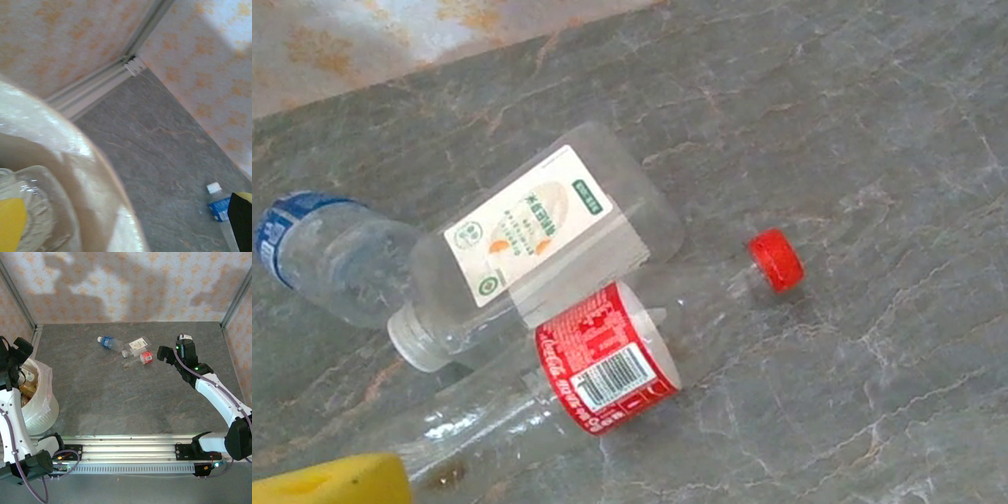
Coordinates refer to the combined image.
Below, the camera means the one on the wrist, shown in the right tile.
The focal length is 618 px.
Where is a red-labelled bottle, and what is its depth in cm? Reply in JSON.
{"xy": [599, 358], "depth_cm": 27.4}
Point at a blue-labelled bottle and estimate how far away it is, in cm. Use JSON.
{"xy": [322, 248], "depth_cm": 34.0}
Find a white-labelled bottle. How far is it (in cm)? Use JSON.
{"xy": [536, 248], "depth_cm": 32.4}
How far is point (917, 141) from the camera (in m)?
0.352
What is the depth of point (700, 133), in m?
0.399
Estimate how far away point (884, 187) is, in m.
0.344
